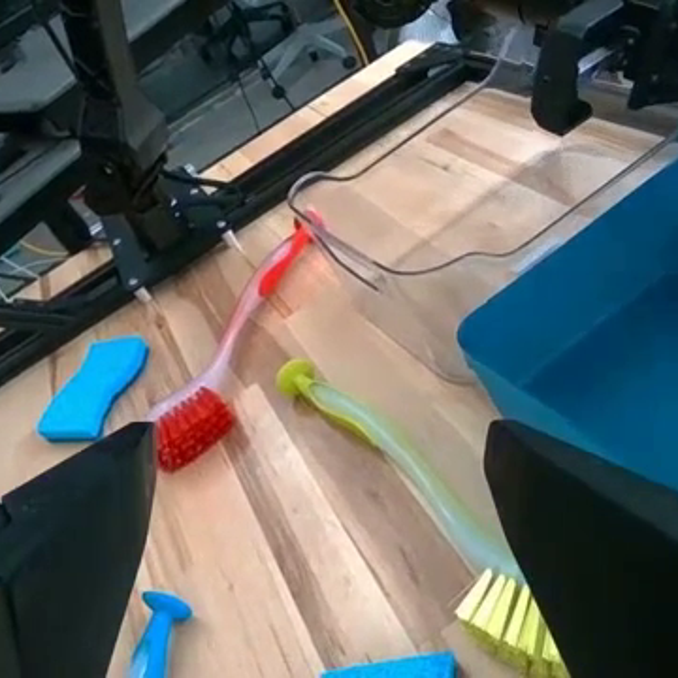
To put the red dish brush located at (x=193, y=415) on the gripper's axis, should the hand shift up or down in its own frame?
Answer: It's down in the gripper's frame.
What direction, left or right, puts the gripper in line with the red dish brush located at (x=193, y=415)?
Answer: Left, no doubt.
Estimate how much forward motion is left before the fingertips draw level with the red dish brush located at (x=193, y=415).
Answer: It's 29.6 cm.
